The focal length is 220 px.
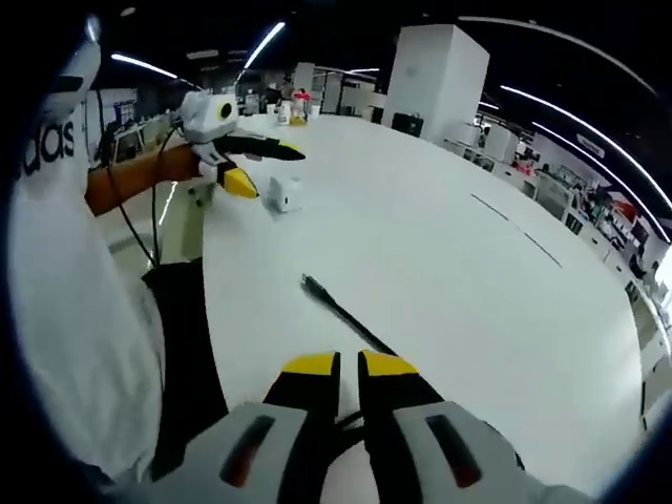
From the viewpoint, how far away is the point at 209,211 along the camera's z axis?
0.833 ft

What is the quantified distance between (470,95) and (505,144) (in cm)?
135.0

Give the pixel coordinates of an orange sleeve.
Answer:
[137, 181]

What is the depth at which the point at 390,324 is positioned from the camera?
0.170 m

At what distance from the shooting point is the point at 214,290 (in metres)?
0.164

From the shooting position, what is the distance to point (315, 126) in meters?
0.954

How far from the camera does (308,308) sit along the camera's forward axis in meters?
0.171

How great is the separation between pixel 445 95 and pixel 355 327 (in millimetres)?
3293

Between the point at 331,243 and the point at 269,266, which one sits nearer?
the point at 269,266

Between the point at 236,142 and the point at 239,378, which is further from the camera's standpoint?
the point at 236,142

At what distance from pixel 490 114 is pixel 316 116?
556.2cm

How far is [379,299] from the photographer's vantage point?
19.0 cm

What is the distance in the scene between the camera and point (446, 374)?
0.457 feet

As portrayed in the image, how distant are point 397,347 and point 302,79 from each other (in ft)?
24.363

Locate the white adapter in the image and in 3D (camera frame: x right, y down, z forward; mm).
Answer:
[282, 193], at (-80, -77, 257)

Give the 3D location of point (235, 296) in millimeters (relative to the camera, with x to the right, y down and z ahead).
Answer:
(-93, 33, 164)

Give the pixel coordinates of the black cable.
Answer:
(341, 315)

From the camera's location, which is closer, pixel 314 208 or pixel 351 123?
pixel 314 208

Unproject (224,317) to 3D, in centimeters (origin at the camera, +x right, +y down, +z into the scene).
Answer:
(-9.5, 4.7, 14.7)

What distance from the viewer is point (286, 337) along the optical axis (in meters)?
0.147
